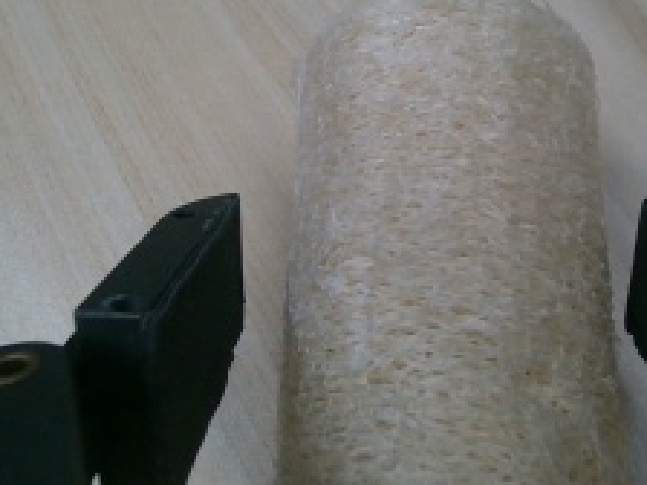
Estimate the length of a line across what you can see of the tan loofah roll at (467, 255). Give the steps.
Real size ~ 4.4 cm
Endpoints: (293, 255), (605, 255)
Apparent size = 605 - 293 = 312 px
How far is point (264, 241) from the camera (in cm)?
12.9
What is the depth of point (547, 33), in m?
0.092
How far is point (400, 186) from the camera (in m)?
0.080
